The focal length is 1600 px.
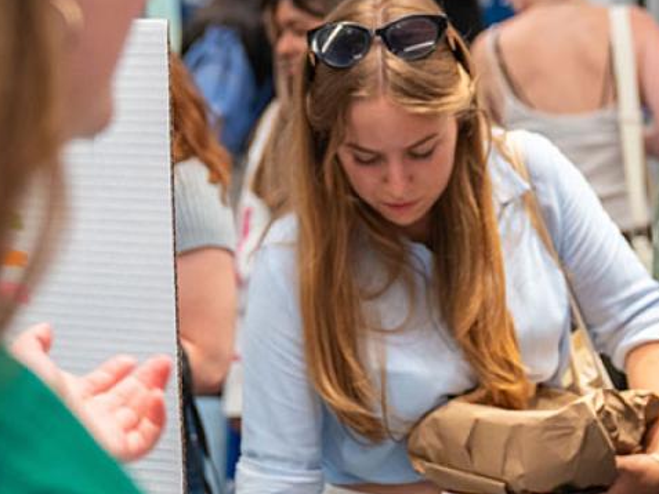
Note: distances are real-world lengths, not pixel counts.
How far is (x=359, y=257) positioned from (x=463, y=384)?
22 cm

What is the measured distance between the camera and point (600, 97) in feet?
13.8

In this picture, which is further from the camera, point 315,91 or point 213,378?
point 213,378

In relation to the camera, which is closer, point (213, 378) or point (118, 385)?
point (118, 385)

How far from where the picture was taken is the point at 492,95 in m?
4.36

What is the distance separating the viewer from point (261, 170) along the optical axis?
3049 millimetres

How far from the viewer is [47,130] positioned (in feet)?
2.35

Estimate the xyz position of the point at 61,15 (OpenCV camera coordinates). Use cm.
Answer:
(-13, -11, 77)

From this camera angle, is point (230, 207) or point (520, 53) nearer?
point (230, 207)

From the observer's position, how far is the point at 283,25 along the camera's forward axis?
420 centimetres

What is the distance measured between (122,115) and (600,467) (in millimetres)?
773

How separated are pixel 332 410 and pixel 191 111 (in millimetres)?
1104

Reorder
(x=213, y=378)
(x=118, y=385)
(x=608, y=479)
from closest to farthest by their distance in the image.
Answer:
(x=118, y=385) < (x=608, y=479) < (x=213, y=378)

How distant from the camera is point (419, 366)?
2.12 meters

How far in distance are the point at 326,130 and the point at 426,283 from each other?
0.25 m

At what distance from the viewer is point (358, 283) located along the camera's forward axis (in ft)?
7.04

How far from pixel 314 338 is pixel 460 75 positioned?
42cm

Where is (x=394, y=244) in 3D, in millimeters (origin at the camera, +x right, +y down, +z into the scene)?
(88, -3, 2166)

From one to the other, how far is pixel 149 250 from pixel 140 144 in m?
0.12

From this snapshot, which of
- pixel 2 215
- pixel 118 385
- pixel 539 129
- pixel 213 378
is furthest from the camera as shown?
pixel 539 129

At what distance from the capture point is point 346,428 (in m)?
2.15

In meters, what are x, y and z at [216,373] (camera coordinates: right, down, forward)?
(-0.20, 0.23, 2.92)

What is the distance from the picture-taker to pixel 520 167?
226 centimetres
